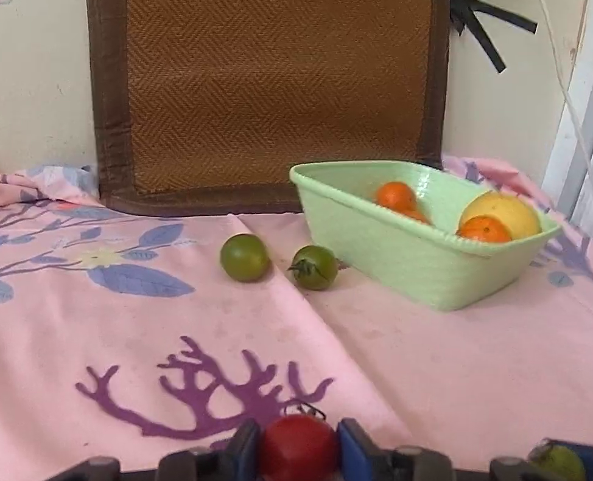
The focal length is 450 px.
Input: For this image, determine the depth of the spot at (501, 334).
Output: 257 millimeters
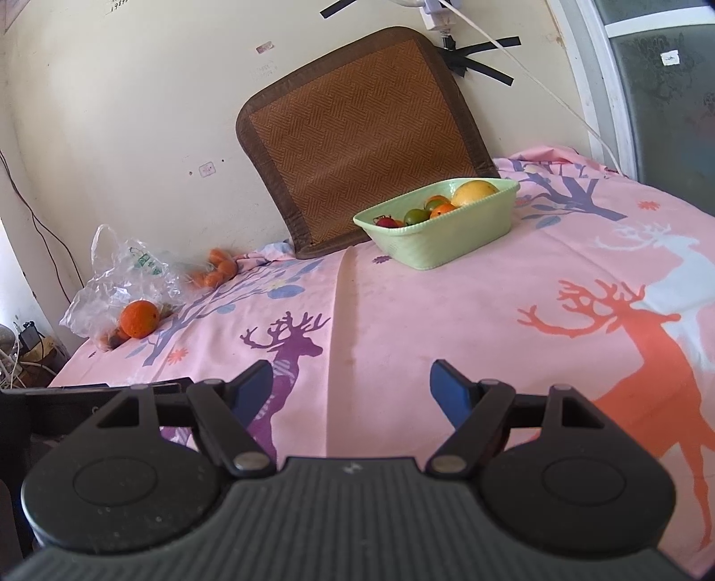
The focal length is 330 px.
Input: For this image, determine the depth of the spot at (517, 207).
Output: 402 millimeters
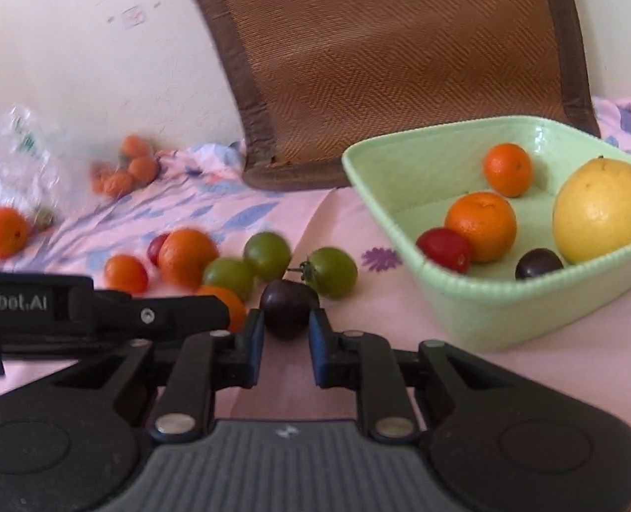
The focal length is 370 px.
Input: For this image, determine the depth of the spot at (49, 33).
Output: 368 millimeters
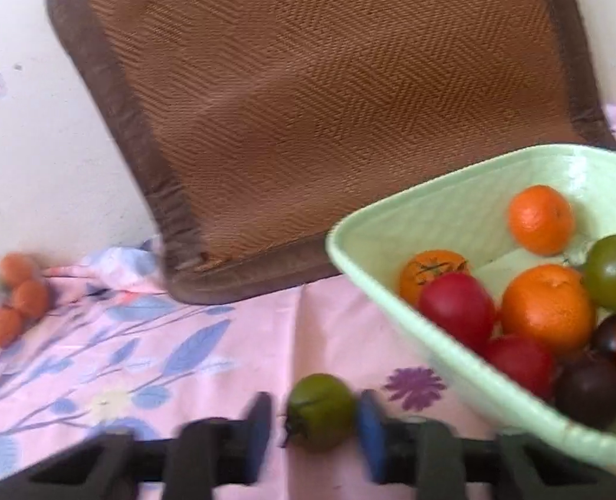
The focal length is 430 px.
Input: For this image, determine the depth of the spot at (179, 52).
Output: 299 millimeters
